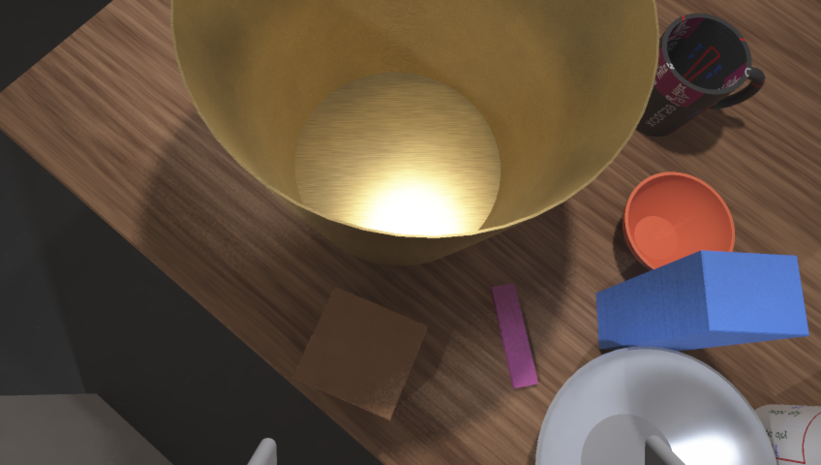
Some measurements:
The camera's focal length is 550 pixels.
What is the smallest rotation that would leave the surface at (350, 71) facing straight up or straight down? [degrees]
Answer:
approximately 81 deg
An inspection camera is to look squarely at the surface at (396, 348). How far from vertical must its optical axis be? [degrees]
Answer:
approximately 0 deg
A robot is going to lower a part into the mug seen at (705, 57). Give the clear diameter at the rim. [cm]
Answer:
approximately 6 cm
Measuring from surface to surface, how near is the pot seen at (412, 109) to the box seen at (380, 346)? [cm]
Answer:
approximately 3 cm
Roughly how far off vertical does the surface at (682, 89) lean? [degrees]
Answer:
approximately 2 deg
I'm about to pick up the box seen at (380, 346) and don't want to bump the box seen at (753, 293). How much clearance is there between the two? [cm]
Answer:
approximately 15 cm
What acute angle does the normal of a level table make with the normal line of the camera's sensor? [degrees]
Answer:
approximately 16 deg
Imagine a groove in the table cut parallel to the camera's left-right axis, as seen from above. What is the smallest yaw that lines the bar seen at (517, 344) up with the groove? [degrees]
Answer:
approximately 79 deg
